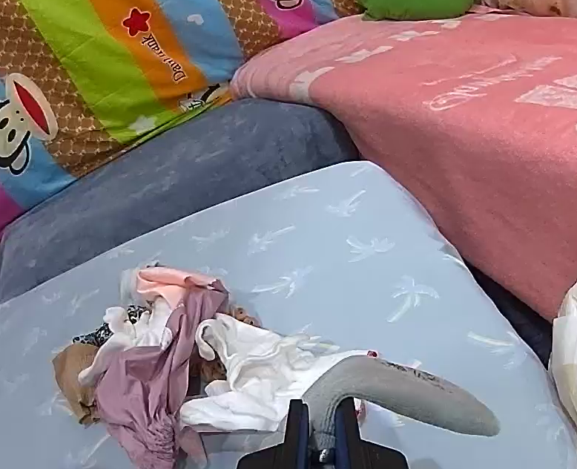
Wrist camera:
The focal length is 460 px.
**I need to know if the spot at 457,442 is closer than 50 cm to the camera. Write 1 for yes and 0 for no.**
1

**Which of the spot at 219,38 and the spot at 406,245 is at the front, depth-wise?**
The spot at 406,245.

**Between the spot at 14,167 and the spot at 409,15, which is further from where the shot was taken?**
The spot at 409,15.

**From this vantage point, how far off is the spot at 134,172?**
Around 95.2 cm.

**What is the distance between the spot at 406,245 and the spot at 457,442, measured point to point?**
Around 21.0 cm.

